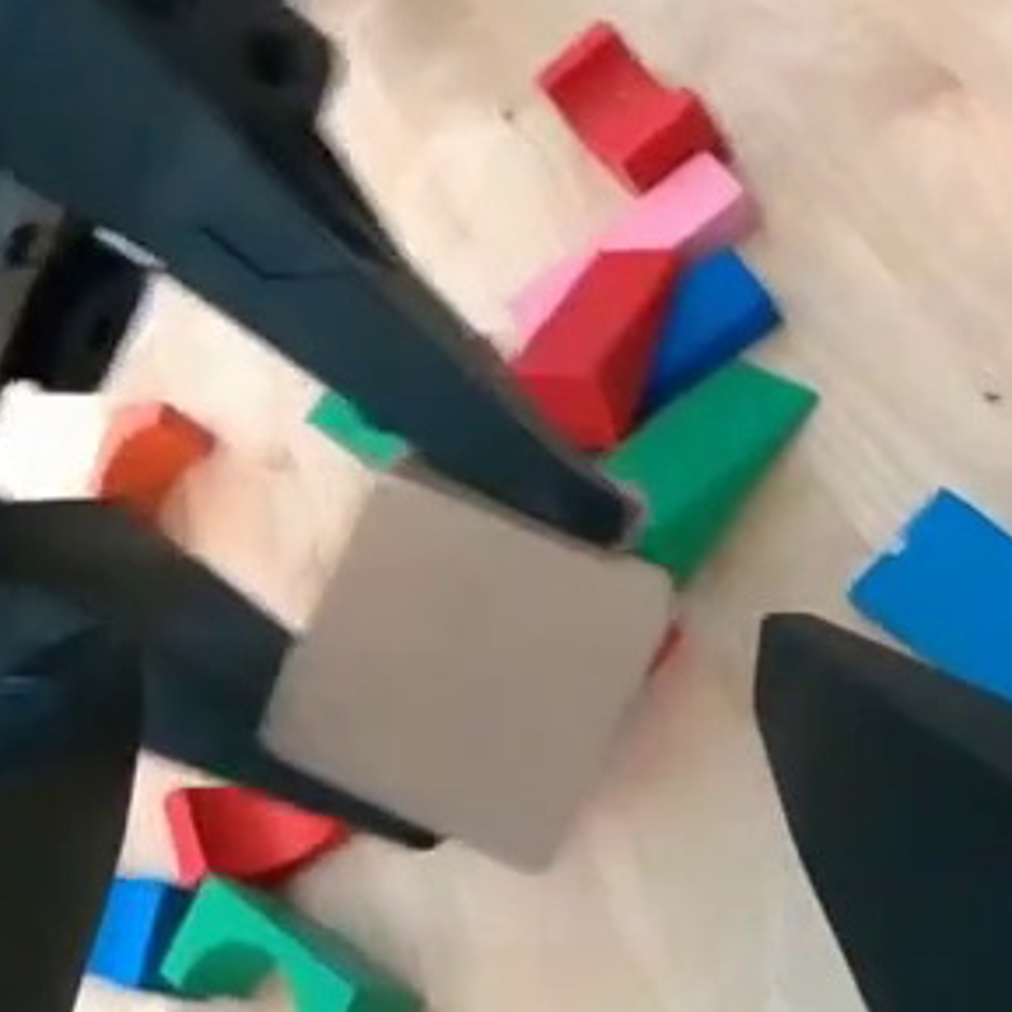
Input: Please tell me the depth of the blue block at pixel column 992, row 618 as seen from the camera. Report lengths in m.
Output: Roughly 0.236 m.
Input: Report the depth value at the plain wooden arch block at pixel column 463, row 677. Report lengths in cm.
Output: Roughly 10.3 cm.
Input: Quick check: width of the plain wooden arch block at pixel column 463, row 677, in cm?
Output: Roughly 2.9 cm.
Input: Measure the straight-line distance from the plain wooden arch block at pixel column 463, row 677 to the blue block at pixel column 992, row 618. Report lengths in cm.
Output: Roughly 18.1 cm.
